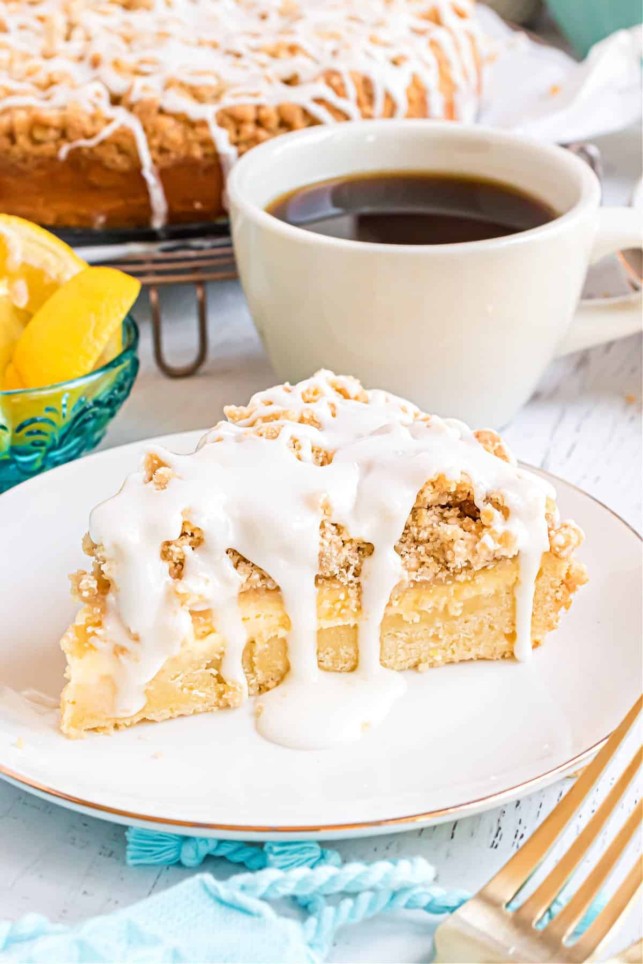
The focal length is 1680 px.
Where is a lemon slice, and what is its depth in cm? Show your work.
Pixel: (72, 328)
Opposite edges: (14, 385), (125, 275)
Size in pixels = √((125 − 14)² + (385 − 275)²) = 156 px
True size ≈ 4.2 cm
Distance from the camera = focal length × true size / size in pixels = 1680 × 4.2 / 156 = 45.2 cm
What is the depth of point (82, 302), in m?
0.450
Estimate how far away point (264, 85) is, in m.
0.532
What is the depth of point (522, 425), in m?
0.518
